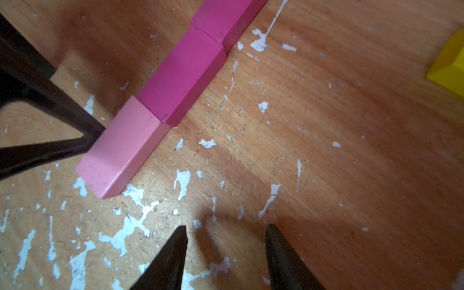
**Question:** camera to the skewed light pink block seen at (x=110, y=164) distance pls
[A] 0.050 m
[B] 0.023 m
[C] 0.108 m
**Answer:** C

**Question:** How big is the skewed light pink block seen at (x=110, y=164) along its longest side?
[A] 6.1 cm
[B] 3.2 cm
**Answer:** A

